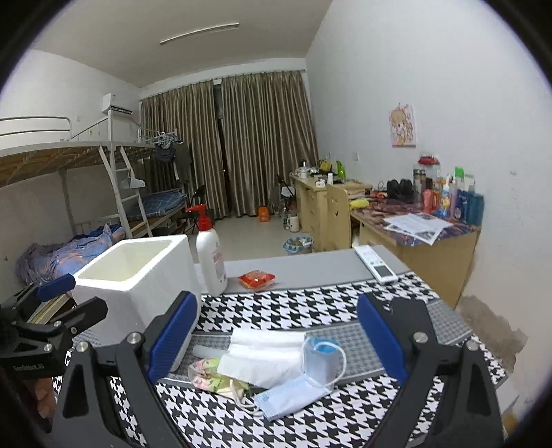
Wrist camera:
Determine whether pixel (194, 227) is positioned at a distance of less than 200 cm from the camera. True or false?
false
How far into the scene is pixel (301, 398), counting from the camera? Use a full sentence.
The depth at pixel (301, 398) is 19.5 cm.
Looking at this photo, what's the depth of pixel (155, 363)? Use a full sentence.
The depth of pixel (155, 363) is 5.9 cm.
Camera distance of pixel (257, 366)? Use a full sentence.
Pixel (257, 366) appears at a camera distance of 22.9 cm.
